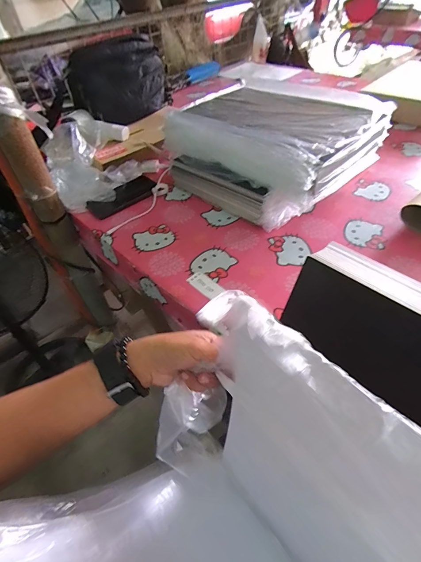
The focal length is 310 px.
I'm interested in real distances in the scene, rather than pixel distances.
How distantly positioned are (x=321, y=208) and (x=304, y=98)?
0.29 m

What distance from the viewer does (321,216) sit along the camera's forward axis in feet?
2.10

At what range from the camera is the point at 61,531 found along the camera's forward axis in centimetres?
23.2

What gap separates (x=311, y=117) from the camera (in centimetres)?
64.6

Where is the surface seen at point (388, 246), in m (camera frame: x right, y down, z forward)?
(0.317, -0.062, 0.560)

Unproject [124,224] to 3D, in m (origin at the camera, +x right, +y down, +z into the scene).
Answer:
(-0.184, -0.120, 0.669)

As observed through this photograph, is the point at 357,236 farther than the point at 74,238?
No

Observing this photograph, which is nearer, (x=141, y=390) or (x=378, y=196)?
(x=141, y=390)

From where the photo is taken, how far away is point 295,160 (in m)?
0.54

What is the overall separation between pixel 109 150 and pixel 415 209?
2.169ft

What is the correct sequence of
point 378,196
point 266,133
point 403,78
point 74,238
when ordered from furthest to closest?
point 403,78 > point 74,238 > point 378,196 > point 266,133

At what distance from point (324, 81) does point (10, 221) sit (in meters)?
1.27

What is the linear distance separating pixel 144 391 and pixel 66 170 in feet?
1.88

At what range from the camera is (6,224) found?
3.390 ft

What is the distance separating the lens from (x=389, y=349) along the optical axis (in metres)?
0.33

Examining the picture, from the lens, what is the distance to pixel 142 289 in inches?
24.35

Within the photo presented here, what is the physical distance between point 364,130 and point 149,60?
0.56m

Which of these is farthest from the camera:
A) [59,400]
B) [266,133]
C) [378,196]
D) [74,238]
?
[74,238]

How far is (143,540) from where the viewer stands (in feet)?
0.91

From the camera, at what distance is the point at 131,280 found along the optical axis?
647 mm

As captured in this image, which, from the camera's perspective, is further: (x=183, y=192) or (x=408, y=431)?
(x=183, y=192)

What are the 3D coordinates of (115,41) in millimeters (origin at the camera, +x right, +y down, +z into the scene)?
(-226, -570, 750)

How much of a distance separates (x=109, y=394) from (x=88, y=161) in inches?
22.37
